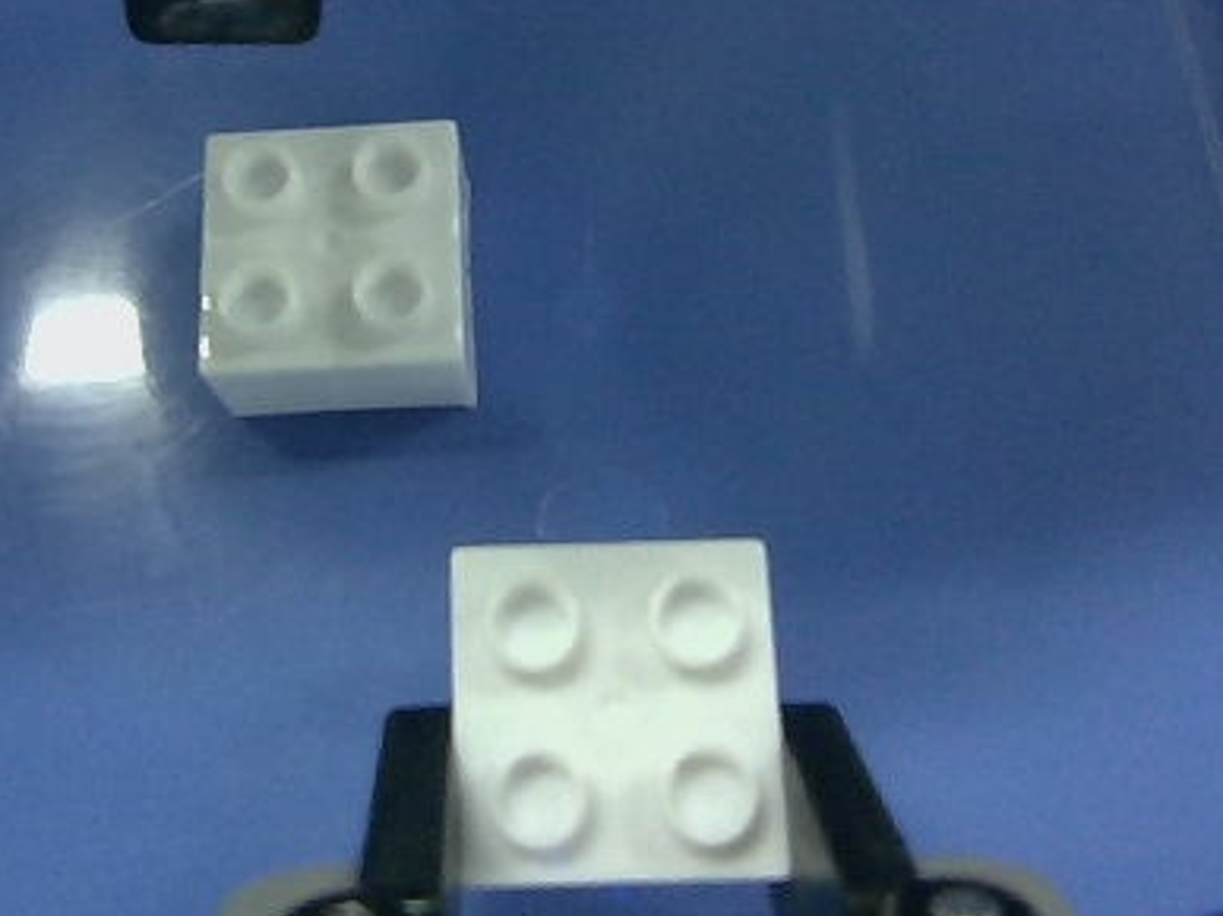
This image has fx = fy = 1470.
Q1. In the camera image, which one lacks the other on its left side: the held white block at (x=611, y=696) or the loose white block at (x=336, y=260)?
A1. the loose white block

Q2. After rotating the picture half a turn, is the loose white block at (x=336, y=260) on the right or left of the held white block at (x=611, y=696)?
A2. right

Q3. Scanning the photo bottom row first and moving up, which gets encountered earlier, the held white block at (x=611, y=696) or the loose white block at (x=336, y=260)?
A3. the held white block

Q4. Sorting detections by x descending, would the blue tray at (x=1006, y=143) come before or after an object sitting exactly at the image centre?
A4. before

